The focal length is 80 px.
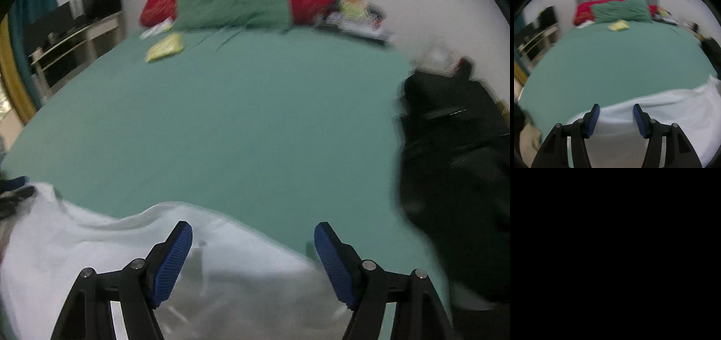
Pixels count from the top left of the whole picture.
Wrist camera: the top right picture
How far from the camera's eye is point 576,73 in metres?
0.204

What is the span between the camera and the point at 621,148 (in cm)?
9.9

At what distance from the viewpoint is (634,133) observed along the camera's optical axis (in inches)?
4.34

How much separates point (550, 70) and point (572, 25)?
141.4 cm

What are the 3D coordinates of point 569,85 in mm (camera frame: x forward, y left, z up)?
(182, 123, -2)

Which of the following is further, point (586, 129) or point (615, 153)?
point (615, 153)

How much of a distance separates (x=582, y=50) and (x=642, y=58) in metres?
0.235

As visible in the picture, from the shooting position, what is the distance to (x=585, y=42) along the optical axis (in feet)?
1.090

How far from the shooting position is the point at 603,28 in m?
0.458

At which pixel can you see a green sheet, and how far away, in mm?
[617, 62], 211 mm

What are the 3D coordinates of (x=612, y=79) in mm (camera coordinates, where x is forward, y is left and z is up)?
(178, 9, 12)

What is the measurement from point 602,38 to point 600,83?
0.870 ft

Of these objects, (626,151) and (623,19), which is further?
(623,19)

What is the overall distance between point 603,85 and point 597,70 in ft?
0.168

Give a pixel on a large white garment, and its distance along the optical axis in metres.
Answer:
[669,111], 0.120 metres

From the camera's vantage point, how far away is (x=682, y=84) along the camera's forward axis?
14.7 cm

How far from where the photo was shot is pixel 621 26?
0.376m

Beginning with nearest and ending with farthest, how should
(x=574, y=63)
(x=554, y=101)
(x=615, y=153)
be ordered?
1. (x=615, y=153)
2. (x=554, y=101)
3. (x=574, y=63)

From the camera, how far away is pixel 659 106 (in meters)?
0.128
